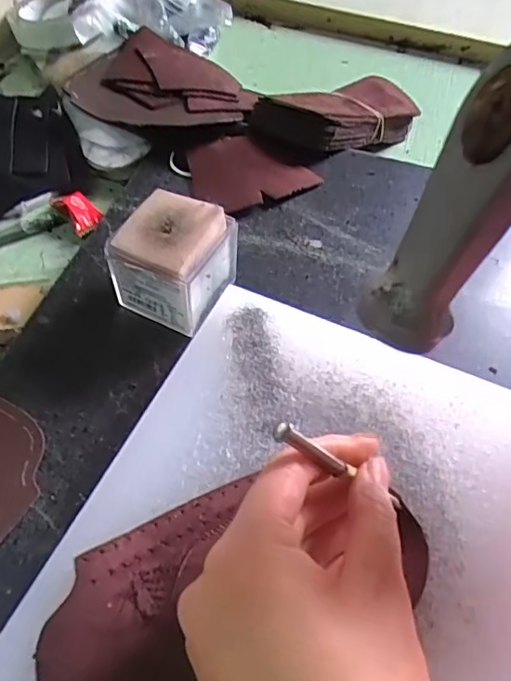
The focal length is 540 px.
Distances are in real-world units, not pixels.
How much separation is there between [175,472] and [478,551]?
0.138 metres

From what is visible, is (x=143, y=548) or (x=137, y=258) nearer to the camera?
(x=143, y=548)

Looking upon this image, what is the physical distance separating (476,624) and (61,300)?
279 mm

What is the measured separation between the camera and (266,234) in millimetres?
378

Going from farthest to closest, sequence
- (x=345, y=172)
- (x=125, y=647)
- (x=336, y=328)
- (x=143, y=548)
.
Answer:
(x=345, y=172)
(x=336, y=328)
(x=143, y=548)
(x=125, y=647)

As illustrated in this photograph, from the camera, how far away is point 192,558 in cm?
22.4

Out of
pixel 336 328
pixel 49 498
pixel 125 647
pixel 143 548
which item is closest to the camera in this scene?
pixel 125 647

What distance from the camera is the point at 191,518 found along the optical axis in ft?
0.763

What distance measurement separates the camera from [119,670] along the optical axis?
0.643ft

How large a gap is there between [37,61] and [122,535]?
46.7cm

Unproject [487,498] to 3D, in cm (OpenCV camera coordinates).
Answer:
(10.6, 7.2, 24.5)

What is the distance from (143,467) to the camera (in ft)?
0.808

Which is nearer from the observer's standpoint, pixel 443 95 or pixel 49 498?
pixel 49 498

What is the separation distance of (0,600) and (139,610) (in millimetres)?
76

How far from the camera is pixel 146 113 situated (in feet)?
1.394

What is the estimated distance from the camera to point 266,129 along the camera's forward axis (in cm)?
41.5

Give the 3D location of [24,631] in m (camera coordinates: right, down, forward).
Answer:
(-0.089, 0.113, 0.208)

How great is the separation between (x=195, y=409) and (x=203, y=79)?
1.054 feet

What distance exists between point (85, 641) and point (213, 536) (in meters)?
0.061

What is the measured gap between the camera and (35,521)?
0.856ft

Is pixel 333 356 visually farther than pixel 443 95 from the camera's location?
No

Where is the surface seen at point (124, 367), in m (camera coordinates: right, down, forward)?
(-0.076, 0.016, 0.312)

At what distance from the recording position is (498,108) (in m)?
0.116
